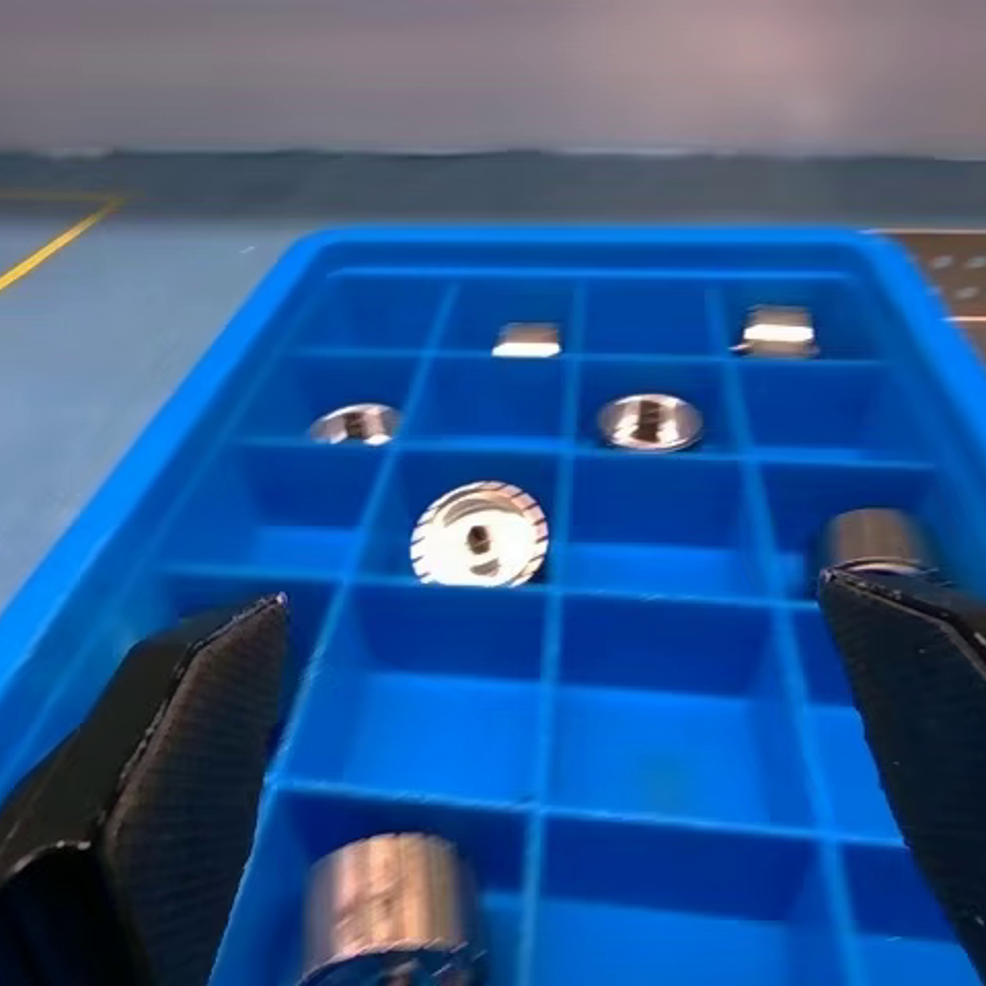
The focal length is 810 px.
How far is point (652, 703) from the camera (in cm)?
21.5
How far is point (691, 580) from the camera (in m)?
0.248
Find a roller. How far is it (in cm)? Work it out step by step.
Location: (385, 904)
Edge pixels: (307, 908), (473, 908)
Apparent span = 473 - 307 = 166 px
Real span ≈ 3.2 cm
Distance = focal length × real span / apparent span = 810 × 3.2 / 166 = 15.6 cm
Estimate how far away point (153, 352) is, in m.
0.435
